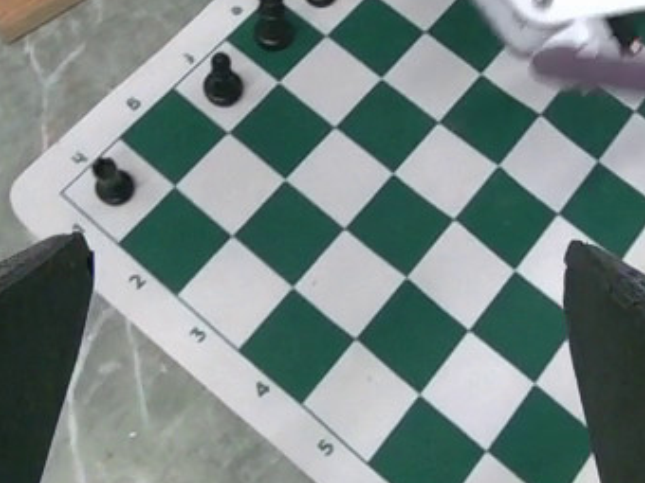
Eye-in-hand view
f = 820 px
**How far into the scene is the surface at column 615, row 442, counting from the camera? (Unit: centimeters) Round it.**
12 cm

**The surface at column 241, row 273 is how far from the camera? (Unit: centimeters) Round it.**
38 cm

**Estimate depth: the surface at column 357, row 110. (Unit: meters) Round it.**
0.41 m

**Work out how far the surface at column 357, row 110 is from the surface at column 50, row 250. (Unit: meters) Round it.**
0.29 m

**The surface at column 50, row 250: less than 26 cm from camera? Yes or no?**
yes

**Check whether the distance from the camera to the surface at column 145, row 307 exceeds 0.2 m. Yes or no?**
yes

